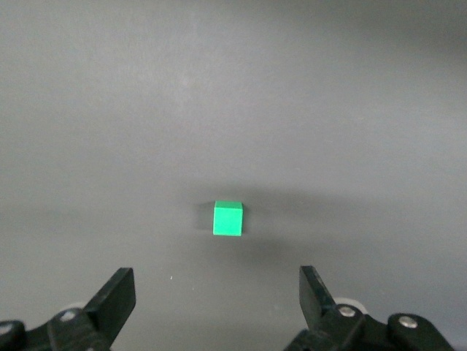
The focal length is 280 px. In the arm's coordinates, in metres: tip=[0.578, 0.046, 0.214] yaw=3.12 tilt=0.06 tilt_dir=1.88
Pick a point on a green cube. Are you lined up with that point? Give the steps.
Green cube: at (228, 211)
Spot straight below the gripper: (224, 207)
Gap right in the image ≈ 0.004 m
Gap up in the image ≈ -0.005 m
Image right, in the arm's axes = (cos(yaw), sin(yaw)) = (cos(3.12), sin(3.12)) = (-1.000, 0.022)
Image up, in the arm's axes = (-sin(yaw), cos(yaw)) = (-0.022, -1.000)
Move = gap right × image right + gap up × image up = 0.004 × (-1.000, 0.022) + (-0.005) × (-0.022, -1.000) = (-0.004, 0.005) m
Goal = tip + move = (0.578, 0.046) + (-0.004, 0.005) = (0.574, 0.051) m
Distance to move = √((-0.004)² + 0.005²) = 0.006 m
Lined up (within 0.02 m)? 0.006 < 0.02, so yes
